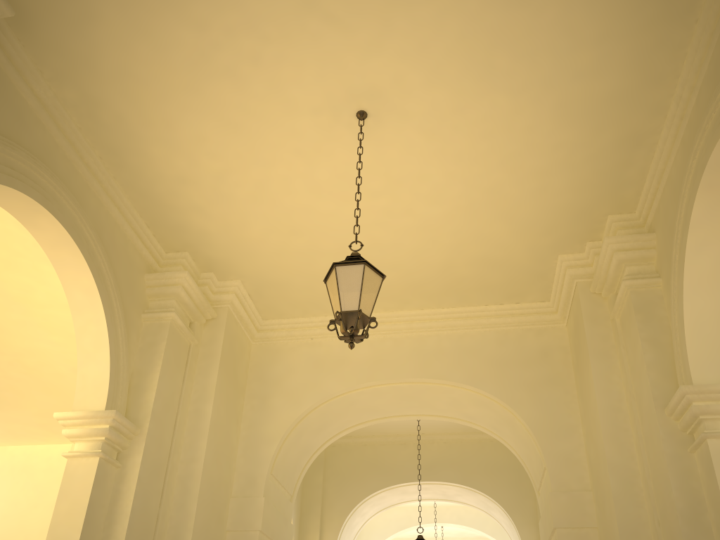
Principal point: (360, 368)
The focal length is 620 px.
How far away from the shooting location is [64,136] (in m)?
5.93

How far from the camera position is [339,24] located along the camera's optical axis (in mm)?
5027

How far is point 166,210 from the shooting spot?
703 cm

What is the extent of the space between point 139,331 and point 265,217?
6.55ft

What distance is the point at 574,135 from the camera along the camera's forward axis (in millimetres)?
5926

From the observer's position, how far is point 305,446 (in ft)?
29.8

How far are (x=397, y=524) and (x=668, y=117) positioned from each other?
532 inches

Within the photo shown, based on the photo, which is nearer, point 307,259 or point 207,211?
point 207,211

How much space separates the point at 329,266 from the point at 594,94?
11.8ft

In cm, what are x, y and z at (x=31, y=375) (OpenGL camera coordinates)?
(-592, -14, -1110)

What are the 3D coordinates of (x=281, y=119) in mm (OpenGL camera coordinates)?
(-748, 2370, -5875)

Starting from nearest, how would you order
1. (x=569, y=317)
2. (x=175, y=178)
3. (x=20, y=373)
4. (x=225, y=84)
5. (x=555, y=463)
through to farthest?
(x=225, y=84), (x=175, y=178), (x=555, y=463), (x=569, y=317), (x=20, y=373)

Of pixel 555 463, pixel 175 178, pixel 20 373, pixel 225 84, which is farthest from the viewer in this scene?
pixel 20 373

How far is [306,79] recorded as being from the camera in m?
5.48

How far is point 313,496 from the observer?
12457 mm

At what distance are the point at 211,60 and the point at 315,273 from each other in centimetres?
309

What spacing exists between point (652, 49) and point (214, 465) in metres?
6.18

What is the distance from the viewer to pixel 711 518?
17.3ft

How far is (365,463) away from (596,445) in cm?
644

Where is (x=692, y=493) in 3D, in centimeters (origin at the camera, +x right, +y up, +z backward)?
(292, -110, -541)

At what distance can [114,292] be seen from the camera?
6.64 metres

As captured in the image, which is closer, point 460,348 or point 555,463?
point 555,463

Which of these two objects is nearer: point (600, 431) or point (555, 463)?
point (600, 431)
